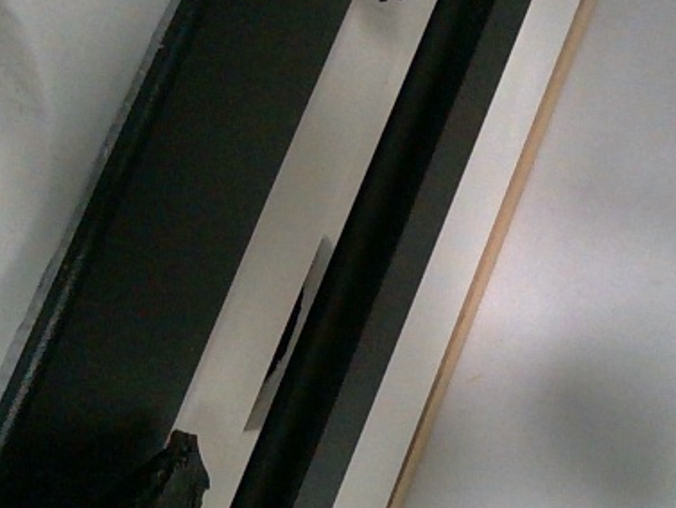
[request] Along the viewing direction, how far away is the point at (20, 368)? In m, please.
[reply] 0.084
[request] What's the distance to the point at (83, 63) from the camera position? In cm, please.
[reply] 8.0
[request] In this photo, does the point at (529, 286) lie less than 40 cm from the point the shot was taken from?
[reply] Yes
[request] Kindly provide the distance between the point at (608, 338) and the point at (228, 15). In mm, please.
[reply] 172
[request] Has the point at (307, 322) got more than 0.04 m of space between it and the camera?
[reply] Yes
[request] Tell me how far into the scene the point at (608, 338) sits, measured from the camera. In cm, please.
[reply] 22.0
